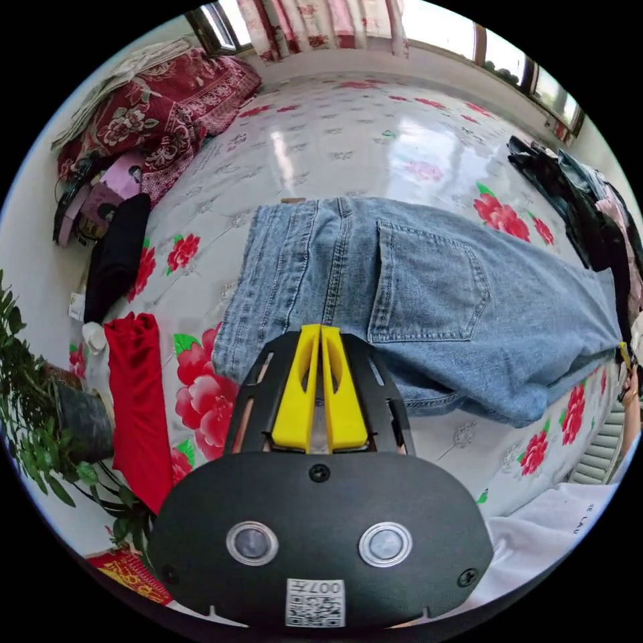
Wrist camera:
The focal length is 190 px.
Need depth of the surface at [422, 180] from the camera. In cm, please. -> 23 cm
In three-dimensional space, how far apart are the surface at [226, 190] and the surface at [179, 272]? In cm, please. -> 18 cm
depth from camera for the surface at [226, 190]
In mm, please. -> 270 mm
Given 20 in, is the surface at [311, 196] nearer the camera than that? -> yep
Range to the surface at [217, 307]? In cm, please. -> 22 cm
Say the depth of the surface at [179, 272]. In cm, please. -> 24 cm
